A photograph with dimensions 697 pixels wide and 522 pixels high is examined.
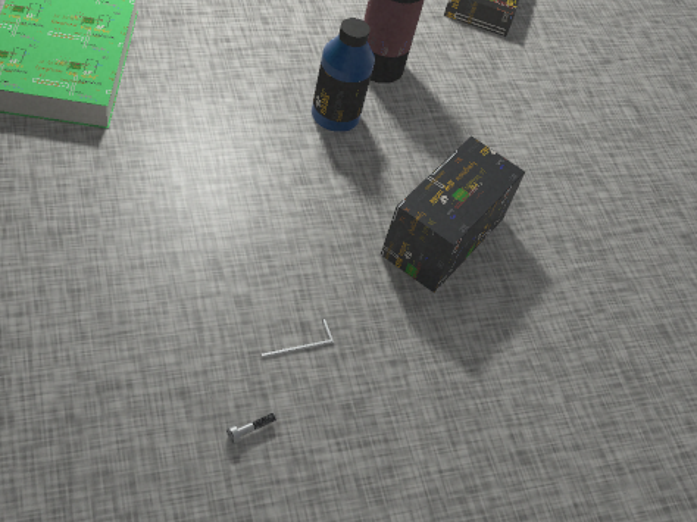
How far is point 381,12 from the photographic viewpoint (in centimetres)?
104.9

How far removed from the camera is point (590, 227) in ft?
3.421

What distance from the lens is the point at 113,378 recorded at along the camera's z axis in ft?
2.730

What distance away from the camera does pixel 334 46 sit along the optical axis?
3.262ft

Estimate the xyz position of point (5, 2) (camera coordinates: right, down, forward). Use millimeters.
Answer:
(-368, -277, 1045)

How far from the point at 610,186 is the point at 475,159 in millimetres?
213

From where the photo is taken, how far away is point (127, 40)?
1.072 m

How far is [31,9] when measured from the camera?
3.425ft

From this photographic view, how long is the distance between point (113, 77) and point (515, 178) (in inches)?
16.79

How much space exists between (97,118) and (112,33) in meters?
0.110

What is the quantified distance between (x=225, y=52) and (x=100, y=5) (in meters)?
0.144

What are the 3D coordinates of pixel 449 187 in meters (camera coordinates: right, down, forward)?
(0.098, -0.072, 0.933)

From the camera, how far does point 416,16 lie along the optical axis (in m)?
1.062

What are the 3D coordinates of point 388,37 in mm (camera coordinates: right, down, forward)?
(45, -248, 1070)

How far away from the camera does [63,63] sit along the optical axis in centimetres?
100.3

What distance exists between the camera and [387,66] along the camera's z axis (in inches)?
43.46
